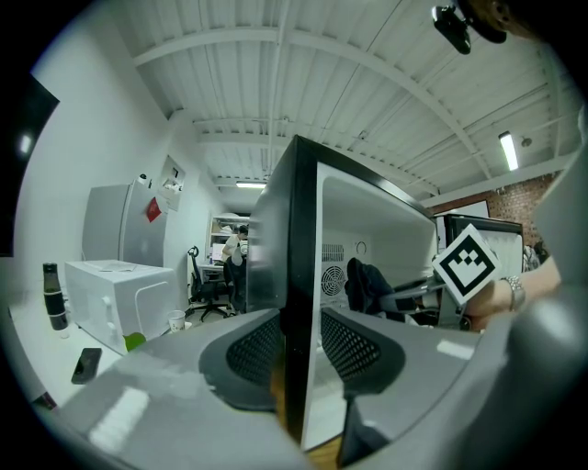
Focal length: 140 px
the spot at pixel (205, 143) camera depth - 177.0 centimetres.
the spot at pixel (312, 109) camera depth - 142.9 centimetres.
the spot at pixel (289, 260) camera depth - 10.8 centimetres.
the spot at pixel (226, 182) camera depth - 329.0 centimetres.
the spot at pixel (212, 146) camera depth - 205.2 centimetres.
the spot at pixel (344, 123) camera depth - 160.8 centimetres.
